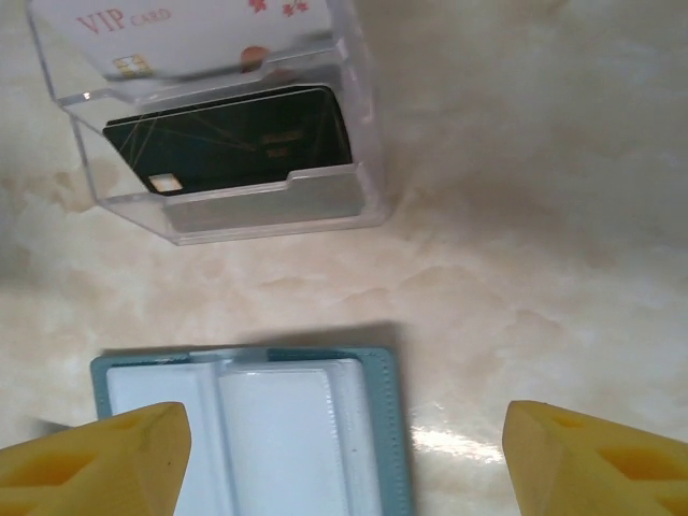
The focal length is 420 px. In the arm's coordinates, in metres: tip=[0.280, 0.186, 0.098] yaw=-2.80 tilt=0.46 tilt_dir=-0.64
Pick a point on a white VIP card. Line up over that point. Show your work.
White VIP card: at (195, 33)
Spot straight below the gripper: (401, 332)
Gap right in the picture ≈ -0.061 m
Gap up in the picture ≈ 0.108 m
Picture right, in the arm's axes = (cos(yaw), sin(yaw)) = (cos(-2.80), sin(-2.80)) = (-0.942, -0.335)
Picture up, in the arm's axes = (-sin(yaw), cos(yaw)) = (0.335, -0.942)
Move = gap right × picture right + gap up × picture up = -0.061 × (-0.942, -0.335) + 0.108 × (0.335, -0.942) = (0.094, -0.081) m
Goal = tip + move = (0.280, 0.186) + (0.094, -0.081) = (0.374, 0.105) m
Distance to move = √(0.094² + (-0.081)²) = 0.124 m
Already lined up (within 0.02 m)? 0.124 ≥ 0.02, so no
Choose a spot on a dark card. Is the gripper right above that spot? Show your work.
Dark card: at (231, 134)
Spot straight below the gripper: (401, 332)
Gap right in the picture ≈ -0.053 m
Gap up in the picture ≈ 0.076 m
Picture right, in the arm's axes = (cos(yaw), sin(yaw)) = (cos(-2.80), sin(-2.80)) = (-0.942, -0.335)
Picture up, in the arm's axes = (-sin(yaw), cos(yaw)) = (0.335, -0.942)
Move = gap right × picture right + gap up × picture up = -0.053 × (-0.942, -0.335) + 0.076 × (0.335, -0.942) = (0.075, -0.054) m
Goal = tip + move = (0.280, 0.186) + (0.075, -0.054) = (0.355, 0.132) m
Distance to move = √(0.075² + (-0.054)²) = 0.092 m
Lined up (within 0.02 m)? 0.092 ≥ 0.02, so no
